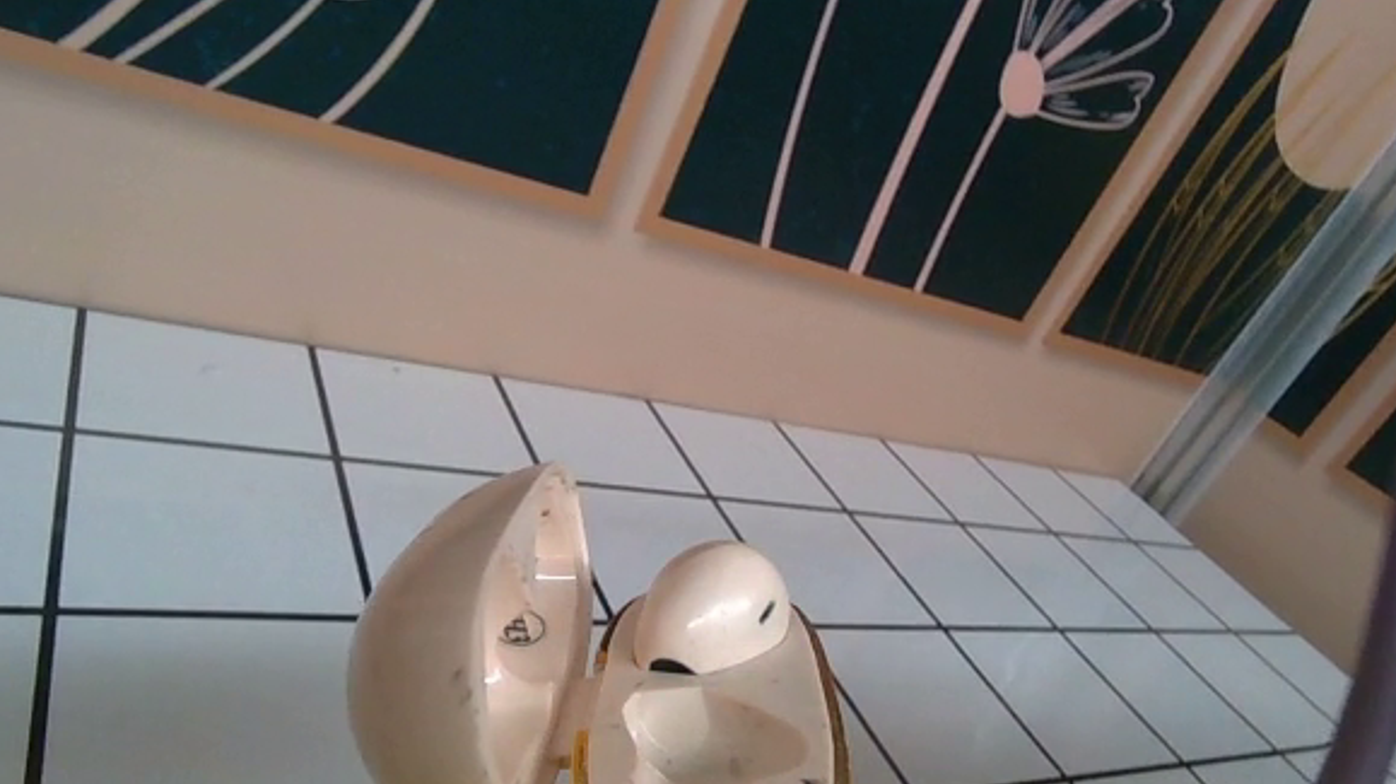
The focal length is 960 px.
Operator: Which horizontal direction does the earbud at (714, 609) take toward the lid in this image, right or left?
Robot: left
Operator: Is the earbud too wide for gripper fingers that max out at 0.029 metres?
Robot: no
